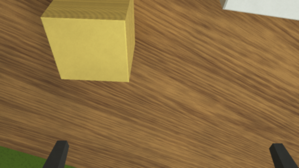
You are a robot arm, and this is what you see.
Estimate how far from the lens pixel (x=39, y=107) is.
27.5 cm
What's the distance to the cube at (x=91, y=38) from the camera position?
14.5 cm
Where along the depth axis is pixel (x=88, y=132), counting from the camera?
30.5 cm
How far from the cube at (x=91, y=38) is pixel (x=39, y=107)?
16.8 cm
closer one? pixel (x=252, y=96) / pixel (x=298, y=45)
pixel (x=298, y=45)
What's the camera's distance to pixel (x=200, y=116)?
27.1 cm
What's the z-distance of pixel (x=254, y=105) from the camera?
25.4 cm
